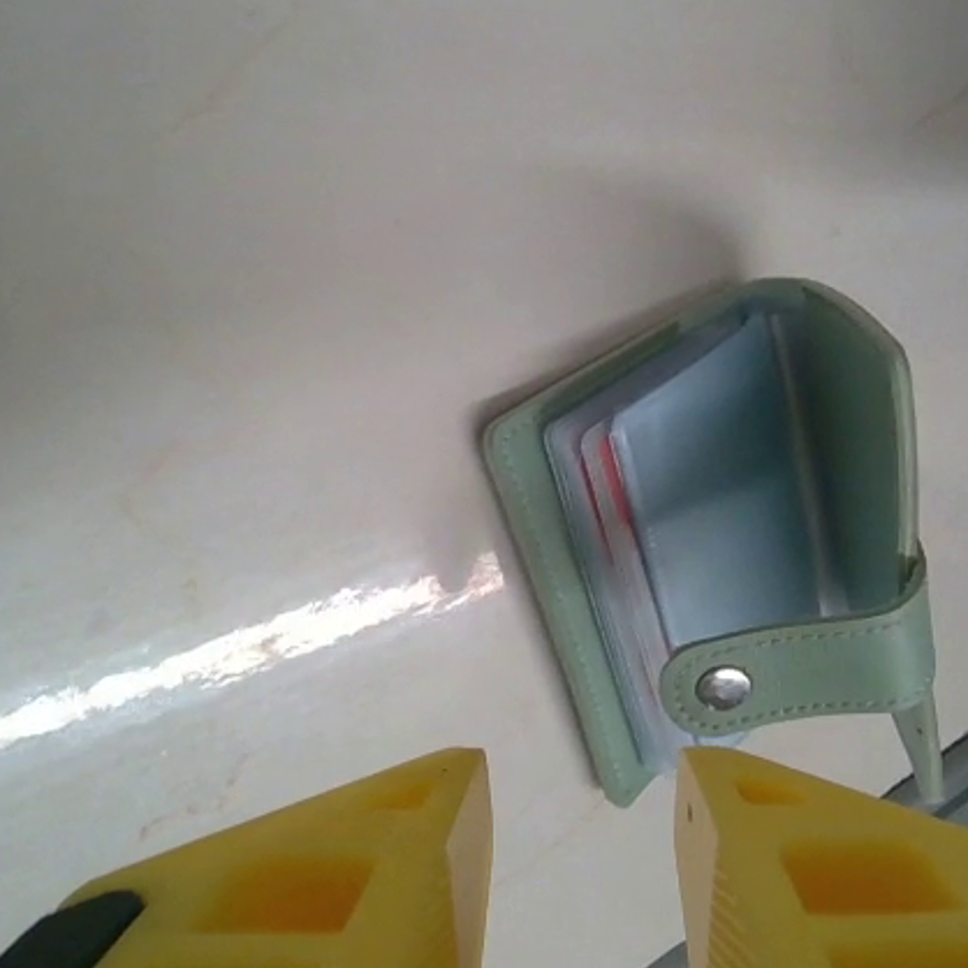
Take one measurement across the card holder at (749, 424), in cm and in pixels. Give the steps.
True span ≈ 8.0 cm
Edges: (524, 565), (914, 532)
Span in the image = √((914 - 524)² + (565 - 532)²) = 391 px
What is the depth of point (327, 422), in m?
0.164
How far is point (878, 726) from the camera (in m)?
0.299
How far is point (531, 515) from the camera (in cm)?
19.0
